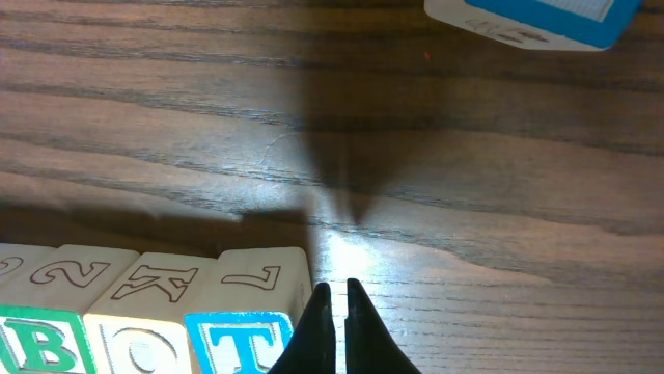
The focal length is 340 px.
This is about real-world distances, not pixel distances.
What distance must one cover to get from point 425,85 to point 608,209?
69mm

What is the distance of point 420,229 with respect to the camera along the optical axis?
4.31 inches

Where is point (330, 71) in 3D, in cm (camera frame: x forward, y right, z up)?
(9.3, 0.0, 3.2)

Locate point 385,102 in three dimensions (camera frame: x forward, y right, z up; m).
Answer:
(0.095, 0.016, 0.023)

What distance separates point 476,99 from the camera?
0.305ft

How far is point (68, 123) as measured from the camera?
0.105 m

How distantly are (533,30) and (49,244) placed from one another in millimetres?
162

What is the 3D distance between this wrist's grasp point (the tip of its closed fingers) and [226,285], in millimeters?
31

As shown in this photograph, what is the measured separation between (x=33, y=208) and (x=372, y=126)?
0.398 feet

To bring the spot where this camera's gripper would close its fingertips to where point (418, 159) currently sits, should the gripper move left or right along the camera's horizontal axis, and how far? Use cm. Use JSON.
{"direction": "right", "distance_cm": 2.7}

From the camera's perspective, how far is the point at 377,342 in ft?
0.203

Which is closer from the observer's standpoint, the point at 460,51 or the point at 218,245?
the point at 460,51

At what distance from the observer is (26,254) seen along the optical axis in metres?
0.118

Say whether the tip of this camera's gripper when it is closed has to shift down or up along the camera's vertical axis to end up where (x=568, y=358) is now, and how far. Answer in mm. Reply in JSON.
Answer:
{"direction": "down", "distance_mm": 31}

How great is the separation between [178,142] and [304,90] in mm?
43

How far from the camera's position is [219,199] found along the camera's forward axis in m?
0.111

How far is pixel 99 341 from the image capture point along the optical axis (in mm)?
96

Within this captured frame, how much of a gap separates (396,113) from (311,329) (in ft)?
0.202

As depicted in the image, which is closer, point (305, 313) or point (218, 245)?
point (305, 313)

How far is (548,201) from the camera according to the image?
103 millimetres

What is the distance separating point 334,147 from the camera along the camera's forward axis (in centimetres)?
10.1

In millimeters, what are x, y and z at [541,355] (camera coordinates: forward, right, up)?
(126, 80, -64)

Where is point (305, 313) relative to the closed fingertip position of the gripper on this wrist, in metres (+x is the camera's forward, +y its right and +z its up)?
(-0.020, -0.005, 0.006)

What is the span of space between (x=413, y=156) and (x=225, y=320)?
7.0 cm

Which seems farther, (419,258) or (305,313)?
(419,258)
